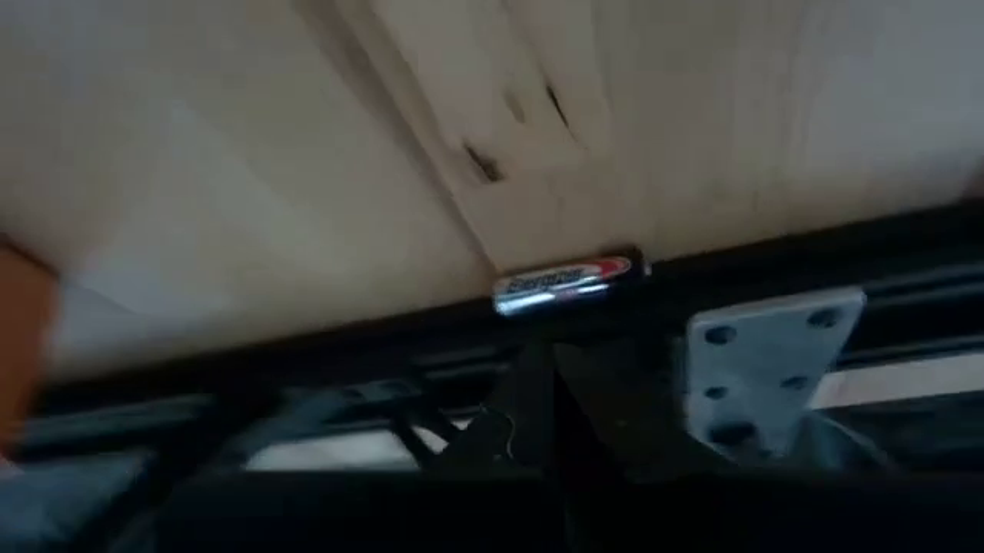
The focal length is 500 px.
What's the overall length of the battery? It's about 5cm long.
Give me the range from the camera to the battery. 16cm, roughly.
